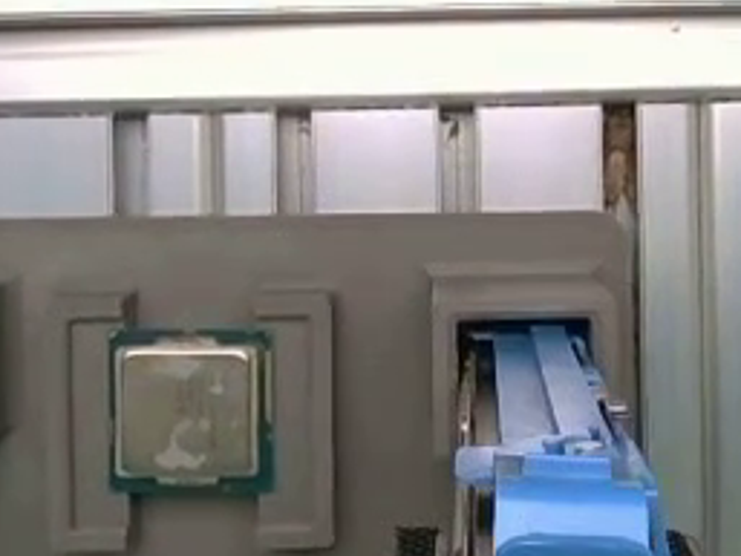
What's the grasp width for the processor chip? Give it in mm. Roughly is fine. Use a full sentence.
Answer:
The processor chip has a width of 35mm.
